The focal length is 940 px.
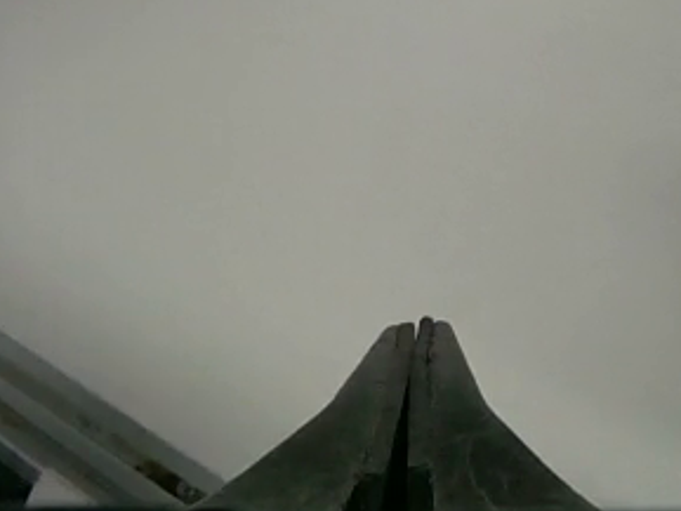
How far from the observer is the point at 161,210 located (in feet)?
1.223

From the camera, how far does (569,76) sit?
0.262 m

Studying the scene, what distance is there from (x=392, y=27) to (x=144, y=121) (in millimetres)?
126

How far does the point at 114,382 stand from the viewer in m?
0.376

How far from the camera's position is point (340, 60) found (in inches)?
12.66

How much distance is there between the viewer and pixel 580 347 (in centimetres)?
24.8

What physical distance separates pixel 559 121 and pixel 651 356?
7.3 centimetres

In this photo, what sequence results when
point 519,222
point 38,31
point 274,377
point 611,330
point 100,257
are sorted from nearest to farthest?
point 611,330 → point 519,222 → point 274,377 → point 100,257 → point 38,31

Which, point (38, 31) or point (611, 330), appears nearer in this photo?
point (611, 330)

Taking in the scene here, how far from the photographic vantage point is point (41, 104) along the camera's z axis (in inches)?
17.27

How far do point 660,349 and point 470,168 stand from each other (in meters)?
0.082

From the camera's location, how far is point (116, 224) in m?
0.390

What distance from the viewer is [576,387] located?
0.247 m

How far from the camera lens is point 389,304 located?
293 mm

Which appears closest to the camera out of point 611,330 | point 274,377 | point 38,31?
point 611,330

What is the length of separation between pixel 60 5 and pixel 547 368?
0.300 meters

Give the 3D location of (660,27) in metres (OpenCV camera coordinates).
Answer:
(0.088, -0.063, 0.245)

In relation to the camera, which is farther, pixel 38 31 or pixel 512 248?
pixel 38 31

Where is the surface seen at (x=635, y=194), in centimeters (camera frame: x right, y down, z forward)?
(7.9, -1.6, 24.4)

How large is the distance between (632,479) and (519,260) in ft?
0.224

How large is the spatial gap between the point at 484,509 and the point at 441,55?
23.3 centimetres

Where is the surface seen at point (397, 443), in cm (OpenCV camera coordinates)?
(0.6, 1.9, 9.6)

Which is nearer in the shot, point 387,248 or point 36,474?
point 387,248
